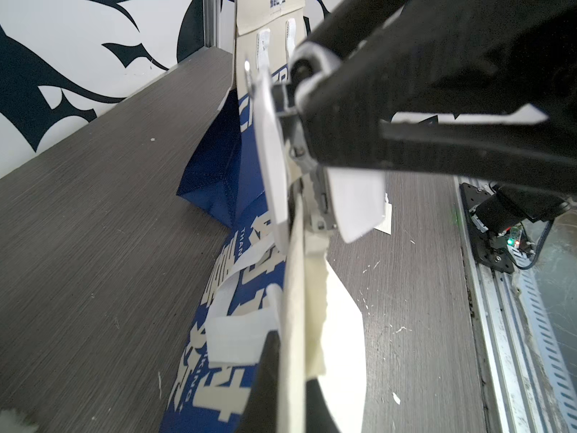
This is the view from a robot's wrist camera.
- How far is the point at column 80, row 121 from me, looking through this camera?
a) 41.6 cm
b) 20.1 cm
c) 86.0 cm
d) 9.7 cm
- a) 41.6 cm
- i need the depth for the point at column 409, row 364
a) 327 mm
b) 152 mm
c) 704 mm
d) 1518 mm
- a) 327 mm
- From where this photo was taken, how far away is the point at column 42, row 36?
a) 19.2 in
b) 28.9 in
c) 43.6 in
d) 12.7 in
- d) 12.7 in
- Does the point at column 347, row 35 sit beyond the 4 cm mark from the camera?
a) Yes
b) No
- a) Yes
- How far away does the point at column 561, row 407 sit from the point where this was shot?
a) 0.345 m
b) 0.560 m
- a) 0.345 m
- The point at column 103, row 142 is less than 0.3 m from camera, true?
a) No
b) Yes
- a) No
